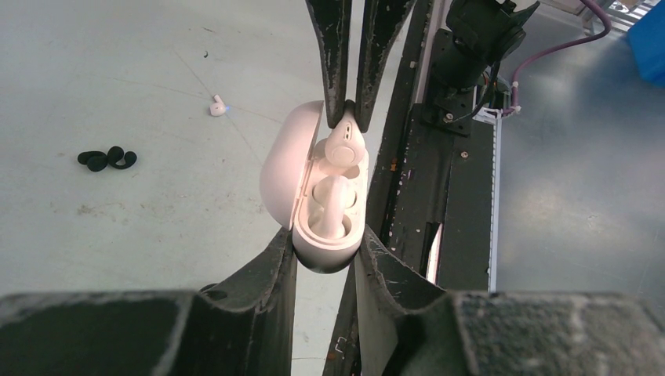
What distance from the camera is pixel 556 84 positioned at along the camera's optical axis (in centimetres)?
54.5

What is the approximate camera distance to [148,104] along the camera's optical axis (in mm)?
391

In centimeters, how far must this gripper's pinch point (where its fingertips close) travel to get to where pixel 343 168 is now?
3.0

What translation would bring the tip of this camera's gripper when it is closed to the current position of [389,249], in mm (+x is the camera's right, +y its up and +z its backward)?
(61, -48, -216)

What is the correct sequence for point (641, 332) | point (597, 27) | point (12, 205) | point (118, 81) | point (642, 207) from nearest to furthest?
point (641, 332) → point (12, 205) → point (118, 81) → point (642, 207) → point (597, 27)

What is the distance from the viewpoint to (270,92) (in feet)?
1.42

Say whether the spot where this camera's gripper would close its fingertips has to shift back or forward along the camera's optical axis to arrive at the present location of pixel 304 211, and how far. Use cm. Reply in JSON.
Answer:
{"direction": "back", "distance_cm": 3.4}

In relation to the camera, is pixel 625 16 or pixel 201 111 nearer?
pixel 201 111

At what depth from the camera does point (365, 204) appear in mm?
124

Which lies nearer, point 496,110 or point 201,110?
point 201,110

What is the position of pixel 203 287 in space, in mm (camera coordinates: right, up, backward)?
(-119, -90, -303)

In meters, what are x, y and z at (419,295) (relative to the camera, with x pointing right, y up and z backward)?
(0.019, -0.024, -0.075)

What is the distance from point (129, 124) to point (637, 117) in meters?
0.74

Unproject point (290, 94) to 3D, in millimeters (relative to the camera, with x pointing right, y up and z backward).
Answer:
(-58, 122, -437)

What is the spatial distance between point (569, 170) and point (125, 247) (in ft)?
1.81

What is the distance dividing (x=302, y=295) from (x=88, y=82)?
347mm

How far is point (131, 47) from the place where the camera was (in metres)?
0.42

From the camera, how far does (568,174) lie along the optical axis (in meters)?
0.46

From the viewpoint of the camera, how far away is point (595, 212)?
44.1 cm

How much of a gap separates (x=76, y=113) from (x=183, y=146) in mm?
122

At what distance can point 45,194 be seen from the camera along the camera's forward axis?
0.33 metres

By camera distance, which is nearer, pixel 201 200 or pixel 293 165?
pixel 293 165

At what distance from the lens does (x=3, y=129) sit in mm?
346

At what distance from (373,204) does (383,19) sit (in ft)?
1.02

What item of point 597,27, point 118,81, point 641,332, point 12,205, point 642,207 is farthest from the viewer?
point 597,27

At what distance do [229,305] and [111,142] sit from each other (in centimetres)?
37.5

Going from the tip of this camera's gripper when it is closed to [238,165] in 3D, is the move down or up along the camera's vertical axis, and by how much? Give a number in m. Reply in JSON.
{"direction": "up", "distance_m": 0.044}
